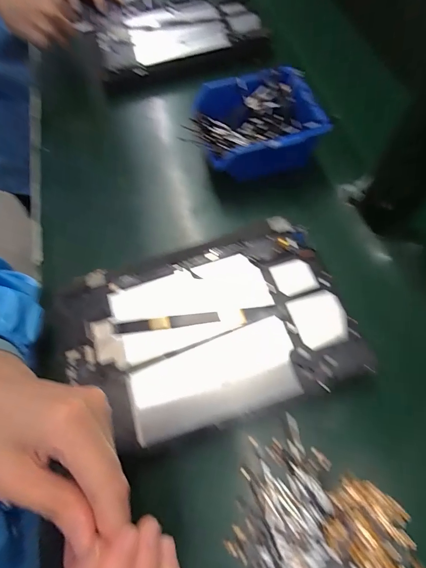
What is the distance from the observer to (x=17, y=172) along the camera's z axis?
0.686 metres

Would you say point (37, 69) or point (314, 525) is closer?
point (314, 525)

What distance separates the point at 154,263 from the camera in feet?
1.060

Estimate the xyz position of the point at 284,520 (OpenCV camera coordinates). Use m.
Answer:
(0.052, 0.173, 0.247)

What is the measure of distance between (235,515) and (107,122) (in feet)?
1.803

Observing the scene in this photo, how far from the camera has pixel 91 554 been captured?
0.142 metres

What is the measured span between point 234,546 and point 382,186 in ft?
2.376

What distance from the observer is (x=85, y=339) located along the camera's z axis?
0.960ft

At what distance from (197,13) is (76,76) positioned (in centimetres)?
21.3

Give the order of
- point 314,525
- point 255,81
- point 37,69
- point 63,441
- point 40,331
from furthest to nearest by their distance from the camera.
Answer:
point 37,69, point 255,81, point 40,331, point 314,525, point 63,441

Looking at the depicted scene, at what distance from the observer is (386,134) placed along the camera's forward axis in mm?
685

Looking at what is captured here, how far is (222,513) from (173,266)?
206mm

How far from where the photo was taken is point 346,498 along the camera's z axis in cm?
25.1

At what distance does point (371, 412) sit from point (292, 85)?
1.219 feet

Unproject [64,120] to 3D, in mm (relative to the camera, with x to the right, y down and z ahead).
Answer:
(-243, -267, 550)

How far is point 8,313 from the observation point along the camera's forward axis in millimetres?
267

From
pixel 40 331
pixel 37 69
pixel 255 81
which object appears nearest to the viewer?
pixel 40 331

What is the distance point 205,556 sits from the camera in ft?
0.803

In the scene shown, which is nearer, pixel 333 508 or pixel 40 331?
pixel 333 508

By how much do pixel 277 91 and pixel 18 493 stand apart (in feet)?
1.427

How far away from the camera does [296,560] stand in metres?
0.234

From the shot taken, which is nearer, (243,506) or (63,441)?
(63,441)

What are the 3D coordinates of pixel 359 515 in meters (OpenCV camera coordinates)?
(0.107, 0.169, 0.245)
